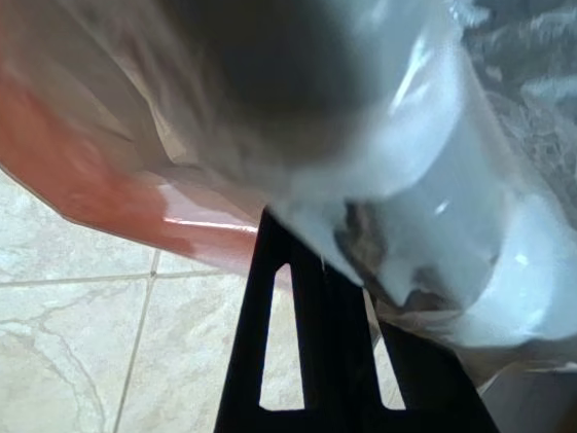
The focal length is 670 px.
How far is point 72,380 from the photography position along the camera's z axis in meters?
0.379

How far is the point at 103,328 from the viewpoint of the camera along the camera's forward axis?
1.232 ft

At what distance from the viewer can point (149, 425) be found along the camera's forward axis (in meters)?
0.440

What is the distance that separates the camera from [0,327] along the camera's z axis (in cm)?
33.2

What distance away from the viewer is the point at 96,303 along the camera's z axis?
0.364 meters

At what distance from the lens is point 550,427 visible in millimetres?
938

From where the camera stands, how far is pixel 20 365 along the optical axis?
350 millimetres

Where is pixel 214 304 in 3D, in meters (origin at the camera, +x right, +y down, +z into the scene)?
(-0.048, 0.057, 0.427)

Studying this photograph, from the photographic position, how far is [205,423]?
0.478m

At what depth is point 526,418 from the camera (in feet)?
2.942
